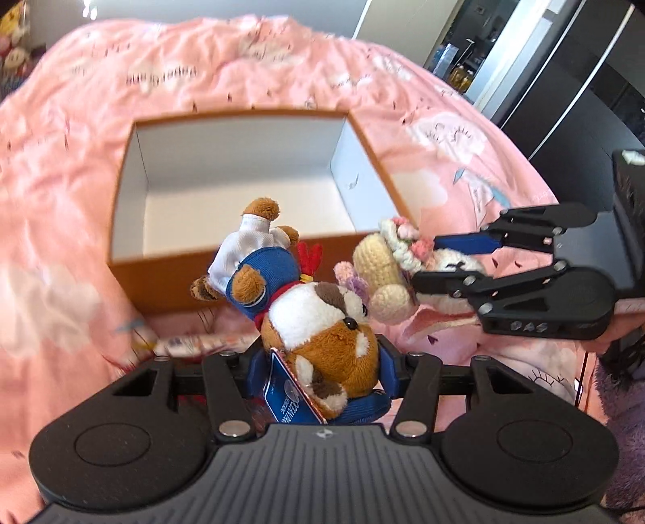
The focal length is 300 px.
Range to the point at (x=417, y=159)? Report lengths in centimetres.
It's roughly 48.9 cm from the lens.
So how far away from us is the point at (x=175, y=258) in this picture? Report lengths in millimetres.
Roughly 227 mm from the viewpoint.
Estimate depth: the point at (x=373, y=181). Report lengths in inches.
Roughly 14.3 in.
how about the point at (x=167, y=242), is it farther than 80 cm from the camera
no
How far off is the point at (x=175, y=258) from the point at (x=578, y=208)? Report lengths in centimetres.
Best guess: 34.0 cm.
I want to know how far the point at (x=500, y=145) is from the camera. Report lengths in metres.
Roughly 0.729 m.
